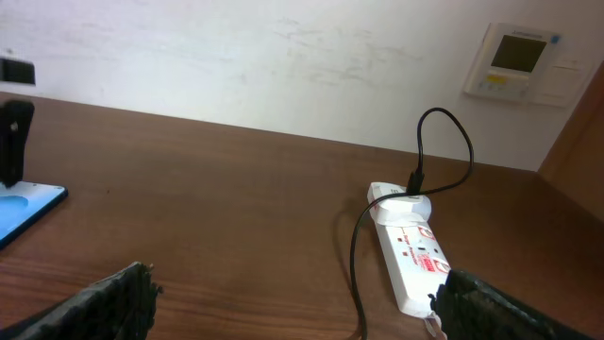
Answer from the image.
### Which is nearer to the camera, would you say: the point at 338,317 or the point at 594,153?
The point at 338,317.

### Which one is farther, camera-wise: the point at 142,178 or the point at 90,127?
The point at 90,127.

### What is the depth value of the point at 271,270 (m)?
0.314 metres.

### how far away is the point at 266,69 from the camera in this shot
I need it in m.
0.570 metres.

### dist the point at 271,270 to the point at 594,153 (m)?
0.647 metres.

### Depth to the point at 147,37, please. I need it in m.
0.540 metres.

